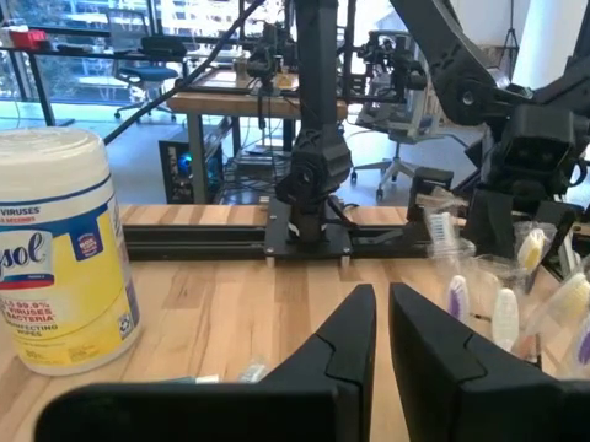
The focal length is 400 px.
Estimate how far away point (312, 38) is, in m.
0.466
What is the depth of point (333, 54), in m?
0.493
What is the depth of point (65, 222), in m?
0.316
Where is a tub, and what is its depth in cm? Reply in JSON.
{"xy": [42, 246], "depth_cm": 31.3}
